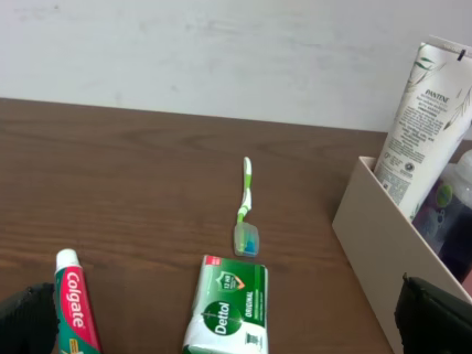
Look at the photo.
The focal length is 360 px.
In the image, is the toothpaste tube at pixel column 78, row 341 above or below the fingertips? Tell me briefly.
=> In the image, the toothpaste tube at pixel column 78, row 341 is below the fingertips.
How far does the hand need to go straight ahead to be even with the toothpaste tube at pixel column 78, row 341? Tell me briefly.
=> About 9.1 cm, forward only.
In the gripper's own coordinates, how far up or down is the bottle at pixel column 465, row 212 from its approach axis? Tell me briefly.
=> Go 8.9 cm down.
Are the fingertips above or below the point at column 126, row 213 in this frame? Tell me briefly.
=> In the frame, the fingertips are below the point at column 126, row 213.
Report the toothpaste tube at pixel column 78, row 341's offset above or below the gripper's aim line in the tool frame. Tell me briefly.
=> Moving 13.1 cm down aligns it.
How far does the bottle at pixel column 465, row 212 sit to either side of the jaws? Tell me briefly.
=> 20.6 cm right or so.
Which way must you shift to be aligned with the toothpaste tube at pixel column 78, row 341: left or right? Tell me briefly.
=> left
